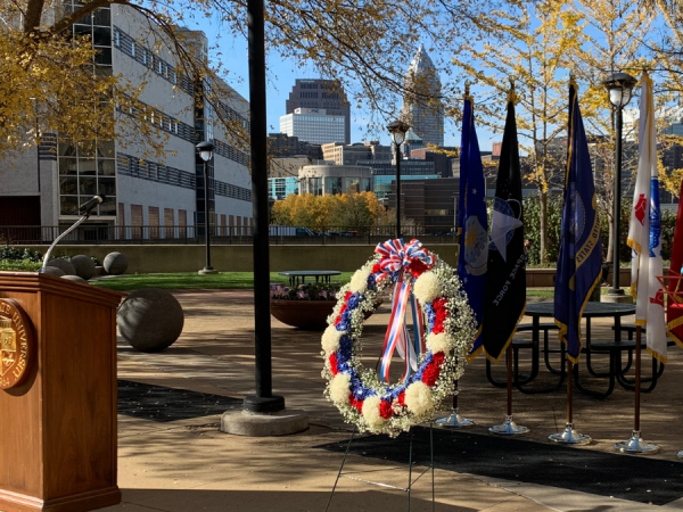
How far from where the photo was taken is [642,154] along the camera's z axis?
7489 mm

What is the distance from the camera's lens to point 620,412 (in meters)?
9.07

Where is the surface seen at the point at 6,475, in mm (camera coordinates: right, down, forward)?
(-2206, 1444, 5730)

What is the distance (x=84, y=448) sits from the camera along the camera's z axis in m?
5.76

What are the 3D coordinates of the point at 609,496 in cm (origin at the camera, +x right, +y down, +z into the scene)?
(188, 169, 589)

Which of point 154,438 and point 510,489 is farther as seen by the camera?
point 154,438

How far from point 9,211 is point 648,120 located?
46.0 metres

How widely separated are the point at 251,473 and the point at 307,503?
3.18 ft

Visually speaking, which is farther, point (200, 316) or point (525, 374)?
point (200, 316)

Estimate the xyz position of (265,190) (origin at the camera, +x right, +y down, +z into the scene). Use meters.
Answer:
(-0.75, -0.65, 8.55)

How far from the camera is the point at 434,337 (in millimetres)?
5419

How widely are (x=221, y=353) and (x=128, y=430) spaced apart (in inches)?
233

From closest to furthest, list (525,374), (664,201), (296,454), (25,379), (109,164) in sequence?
(25,379)
(296,454)
(525,374)
(109,164)
(664,201)

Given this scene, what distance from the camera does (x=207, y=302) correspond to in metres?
24.4

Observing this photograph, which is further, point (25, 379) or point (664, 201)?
point (664, 201)

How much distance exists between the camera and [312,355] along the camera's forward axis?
1372 cm

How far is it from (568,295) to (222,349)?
7967 mm

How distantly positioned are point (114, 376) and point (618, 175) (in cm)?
1583

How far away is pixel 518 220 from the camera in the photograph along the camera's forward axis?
865 centimetres

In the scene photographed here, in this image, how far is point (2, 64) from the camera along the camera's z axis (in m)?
13.2

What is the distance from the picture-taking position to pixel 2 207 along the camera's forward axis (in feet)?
159

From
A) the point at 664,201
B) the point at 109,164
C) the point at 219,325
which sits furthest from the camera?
the point at 664,201

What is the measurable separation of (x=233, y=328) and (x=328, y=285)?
7.55ft
